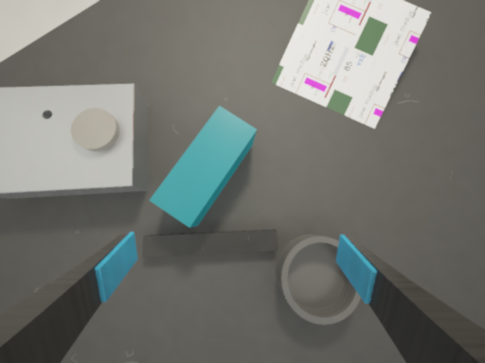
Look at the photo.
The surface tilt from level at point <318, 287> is 0 deg.
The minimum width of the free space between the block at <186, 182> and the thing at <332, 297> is 7.5 centimetres.
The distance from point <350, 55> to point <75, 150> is 26.5 centimetres.
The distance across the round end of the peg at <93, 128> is 3.4 centimetres.
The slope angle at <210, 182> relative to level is 0 deg.
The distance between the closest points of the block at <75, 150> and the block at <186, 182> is 2.0 centimetres.
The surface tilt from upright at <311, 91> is 77 deg.
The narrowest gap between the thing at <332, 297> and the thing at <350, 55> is 12.2 centimetres.
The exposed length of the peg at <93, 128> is 0.6 centimetres.
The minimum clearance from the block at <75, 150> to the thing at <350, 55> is 12.5 centimetres.
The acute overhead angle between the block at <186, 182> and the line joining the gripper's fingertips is 58 deg.
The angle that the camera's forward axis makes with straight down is 10 deg.
